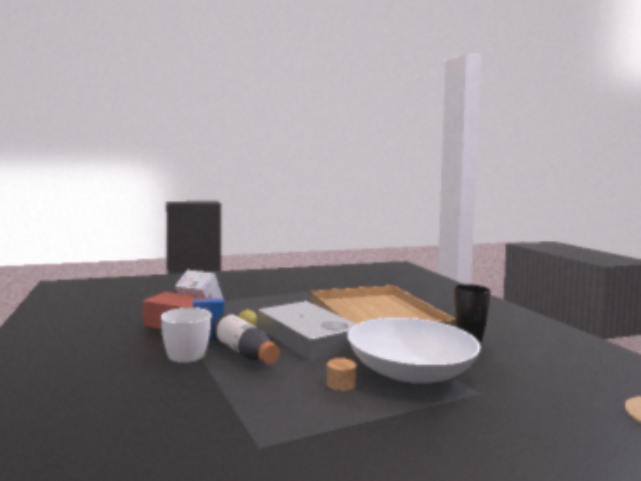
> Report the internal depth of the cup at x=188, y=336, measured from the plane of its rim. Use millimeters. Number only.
58
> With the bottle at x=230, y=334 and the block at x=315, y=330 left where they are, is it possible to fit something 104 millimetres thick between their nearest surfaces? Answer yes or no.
no
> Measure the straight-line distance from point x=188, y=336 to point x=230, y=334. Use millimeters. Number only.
73
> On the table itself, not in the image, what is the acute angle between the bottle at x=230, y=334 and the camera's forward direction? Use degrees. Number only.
39
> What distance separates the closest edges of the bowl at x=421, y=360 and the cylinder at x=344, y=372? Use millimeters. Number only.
13
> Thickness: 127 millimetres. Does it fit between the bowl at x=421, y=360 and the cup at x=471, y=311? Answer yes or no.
no
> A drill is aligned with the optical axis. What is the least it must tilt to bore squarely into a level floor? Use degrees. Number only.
80
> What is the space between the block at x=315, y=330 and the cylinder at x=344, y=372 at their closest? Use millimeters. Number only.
69
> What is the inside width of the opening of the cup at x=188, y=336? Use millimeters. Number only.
73
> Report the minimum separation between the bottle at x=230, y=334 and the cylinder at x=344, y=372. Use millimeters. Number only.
84
